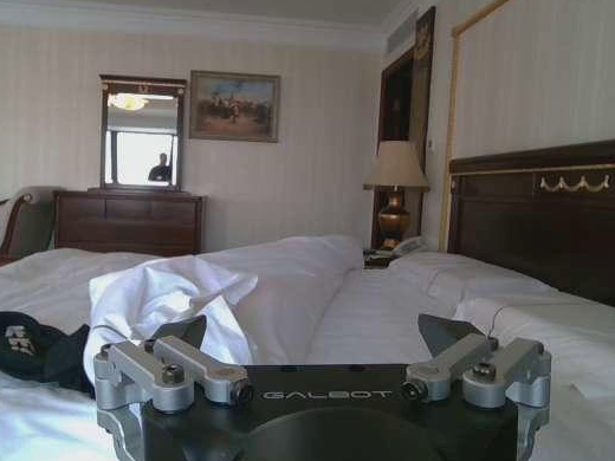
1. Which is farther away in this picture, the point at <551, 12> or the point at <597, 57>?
The point at <551, 12> is more distant.
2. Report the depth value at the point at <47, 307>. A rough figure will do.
Estimated at 126 cm.
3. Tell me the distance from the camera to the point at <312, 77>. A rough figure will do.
Close to 411 cm.
